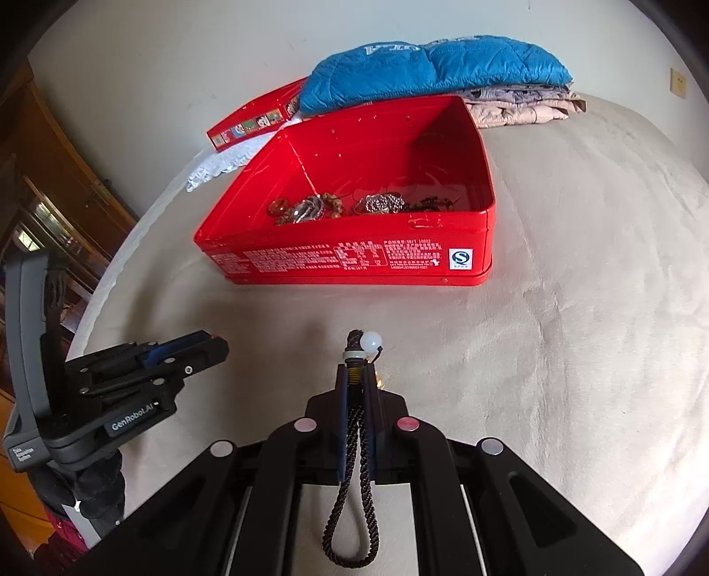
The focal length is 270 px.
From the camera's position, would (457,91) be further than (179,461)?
Yes

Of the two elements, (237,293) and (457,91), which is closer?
(237,293)

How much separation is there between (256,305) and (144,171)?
126.8cm

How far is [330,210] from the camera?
263 millimetres

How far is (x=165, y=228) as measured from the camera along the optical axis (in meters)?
0.446

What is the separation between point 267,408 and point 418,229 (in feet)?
0.515

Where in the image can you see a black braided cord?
[355,479]

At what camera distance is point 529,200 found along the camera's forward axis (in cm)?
20.6

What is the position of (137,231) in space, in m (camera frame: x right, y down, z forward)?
(-0.585, -0.188, 0.543)

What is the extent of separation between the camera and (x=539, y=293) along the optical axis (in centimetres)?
16.1

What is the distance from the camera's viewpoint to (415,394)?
155 millimetres

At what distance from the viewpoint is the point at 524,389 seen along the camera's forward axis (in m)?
0.134

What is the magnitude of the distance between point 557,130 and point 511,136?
9.7 cm

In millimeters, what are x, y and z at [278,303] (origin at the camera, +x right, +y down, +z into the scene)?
(-66, 1, 229)

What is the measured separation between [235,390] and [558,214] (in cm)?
31.8

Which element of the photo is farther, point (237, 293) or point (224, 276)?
point (224, 276)

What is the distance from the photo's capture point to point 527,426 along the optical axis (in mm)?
122

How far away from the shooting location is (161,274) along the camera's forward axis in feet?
1.119
